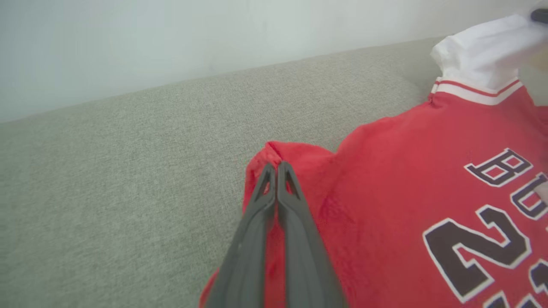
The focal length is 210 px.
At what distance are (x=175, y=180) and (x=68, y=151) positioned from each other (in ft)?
0.35

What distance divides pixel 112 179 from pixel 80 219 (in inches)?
1.27

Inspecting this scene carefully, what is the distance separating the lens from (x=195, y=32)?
13.70 inches

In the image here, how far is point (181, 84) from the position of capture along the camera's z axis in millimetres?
242

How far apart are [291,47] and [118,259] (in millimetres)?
463

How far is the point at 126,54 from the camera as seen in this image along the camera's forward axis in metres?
0.33

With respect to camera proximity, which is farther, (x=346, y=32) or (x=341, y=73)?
(x=346, y=32)

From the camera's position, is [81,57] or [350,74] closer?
[350,74]

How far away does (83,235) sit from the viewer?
125 mm

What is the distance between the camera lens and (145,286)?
111 millimetres

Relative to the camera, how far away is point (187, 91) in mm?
231

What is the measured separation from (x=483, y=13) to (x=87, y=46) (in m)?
1.02

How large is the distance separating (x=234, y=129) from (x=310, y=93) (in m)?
0.10

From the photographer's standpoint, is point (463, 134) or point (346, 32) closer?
point (463, 134)

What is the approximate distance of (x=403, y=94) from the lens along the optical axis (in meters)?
0.24

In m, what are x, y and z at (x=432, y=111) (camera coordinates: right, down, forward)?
(0.165, -0.055, 0.212)

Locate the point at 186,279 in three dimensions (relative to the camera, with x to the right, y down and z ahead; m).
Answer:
(-0.050, 0.066, 0.114)

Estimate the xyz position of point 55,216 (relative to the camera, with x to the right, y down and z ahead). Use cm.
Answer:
(-14.9, 3.6, 13.1)

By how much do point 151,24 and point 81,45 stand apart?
4.32 inches

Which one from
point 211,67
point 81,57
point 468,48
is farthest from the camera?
point 211,67

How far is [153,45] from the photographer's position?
33.6 cm

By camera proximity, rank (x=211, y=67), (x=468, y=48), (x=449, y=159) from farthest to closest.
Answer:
(x=211, y=67)
(x=468, y=48)
(x=449, y=159)

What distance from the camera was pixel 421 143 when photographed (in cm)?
18.4
